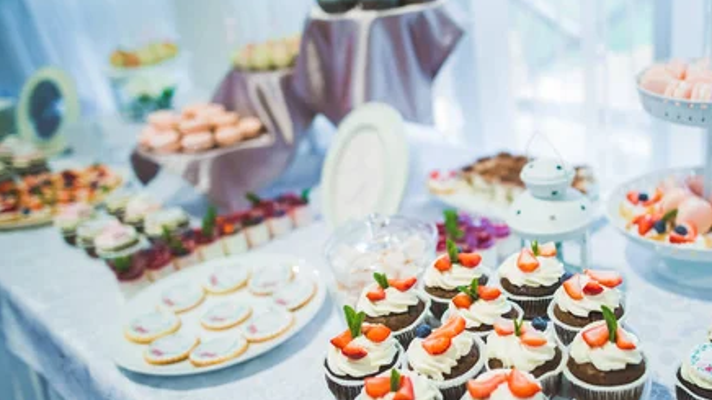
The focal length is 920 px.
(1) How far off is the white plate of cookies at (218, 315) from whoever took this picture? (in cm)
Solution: 111.7 cm
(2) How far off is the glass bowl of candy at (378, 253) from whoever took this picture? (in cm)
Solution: 113.0 cm
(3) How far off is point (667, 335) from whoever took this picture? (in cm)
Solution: 102.1 cm
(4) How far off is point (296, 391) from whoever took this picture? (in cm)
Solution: 100.9 cm
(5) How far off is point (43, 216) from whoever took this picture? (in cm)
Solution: 152.9 cm
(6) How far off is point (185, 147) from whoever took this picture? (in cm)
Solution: 144.0 cm
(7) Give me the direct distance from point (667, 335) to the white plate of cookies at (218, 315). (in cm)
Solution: 53.2 cm
